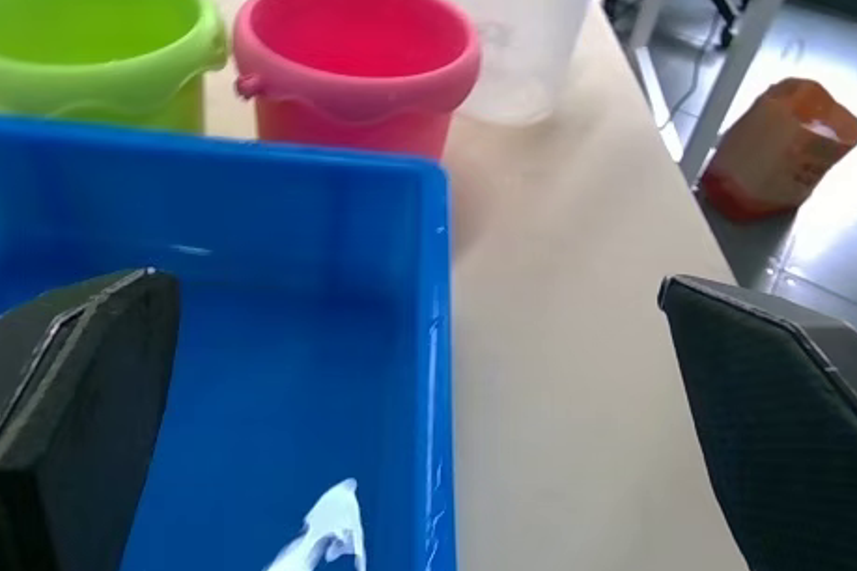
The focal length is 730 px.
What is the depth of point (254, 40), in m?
0.305
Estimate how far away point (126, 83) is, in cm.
28.4
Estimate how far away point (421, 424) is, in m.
0.193
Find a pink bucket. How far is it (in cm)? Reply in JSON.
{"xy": [351, 60], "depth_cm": 38.4}
